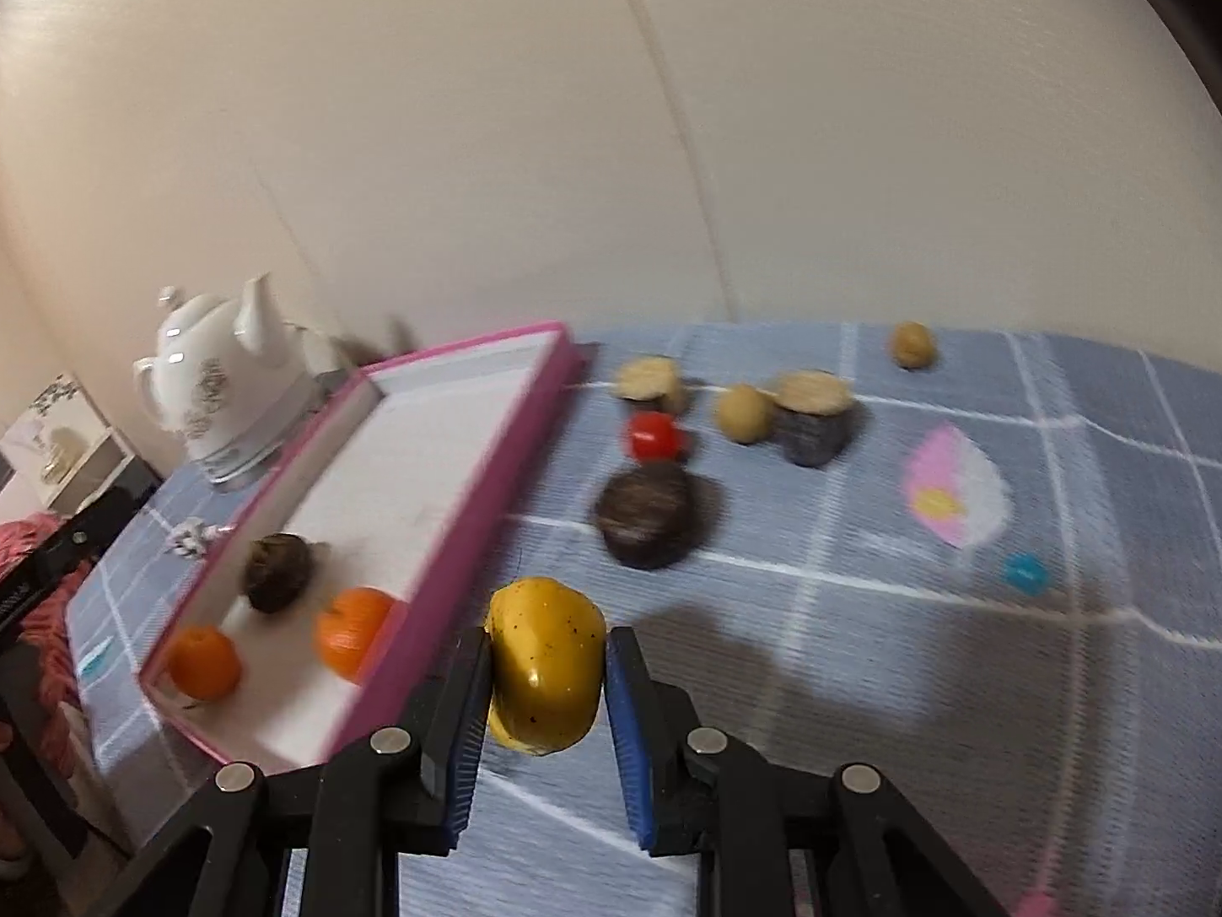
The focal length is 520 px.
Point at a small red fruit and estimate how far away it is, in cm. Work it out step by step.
Position in the image: (653, 435)
Opposite edges: (627, 438), (686, 434)
Size in the image = √((686 − 627)² + (438 − 434)²) = 59 px
Real size ≈ 2.6 cm
Depth = focal length × real size ÷ size in the image = 520 × 2.6 ÷ 59 = 22.9 cm
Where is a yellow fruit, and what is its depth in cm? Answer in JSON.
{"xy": [546, 664], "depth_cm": 10.9}
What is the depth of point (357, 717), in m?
0.161
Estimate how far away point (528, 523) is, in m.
0.238
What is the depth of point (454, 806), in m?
0.068
